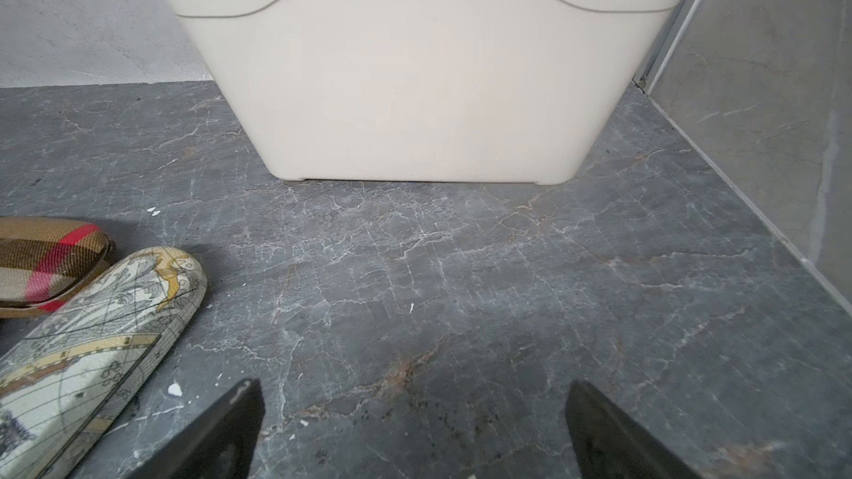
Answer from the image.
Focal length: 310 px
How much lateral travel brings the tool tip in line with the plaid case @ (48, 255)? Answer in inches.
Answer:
8.6 left
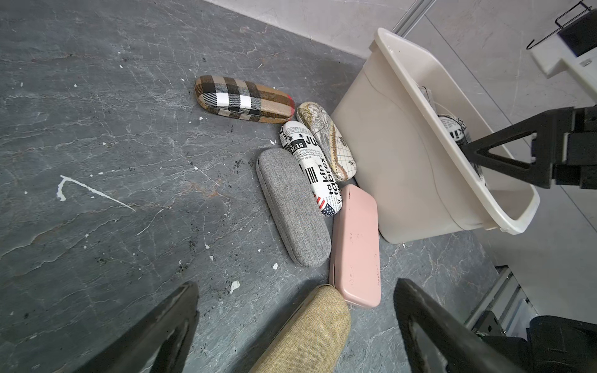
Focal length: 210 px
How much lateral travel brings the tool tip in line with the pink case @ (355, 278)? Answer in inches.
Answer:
3.0 right
